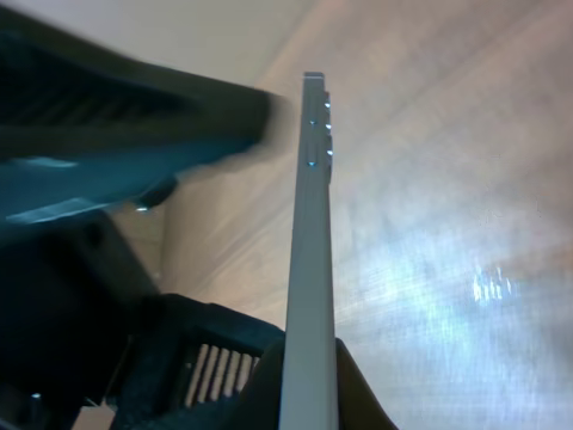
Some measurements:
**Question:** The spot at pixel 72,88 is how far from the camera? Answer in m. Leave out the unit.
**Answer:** 0.081

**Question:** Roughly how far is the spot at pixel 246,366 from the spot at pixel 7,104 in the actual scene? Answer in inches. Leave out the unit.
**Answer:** 4.0

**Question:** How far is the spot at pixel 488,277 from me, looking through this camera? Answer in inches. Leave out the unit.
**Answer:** 8.7

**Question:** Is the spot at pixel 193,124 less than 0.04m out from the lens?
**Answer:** No.

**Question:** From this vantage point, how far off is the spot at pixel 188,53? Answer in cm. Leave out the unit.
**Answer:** 55.0

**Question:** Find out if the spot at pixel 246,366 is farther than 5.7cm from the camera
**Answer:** Yes.

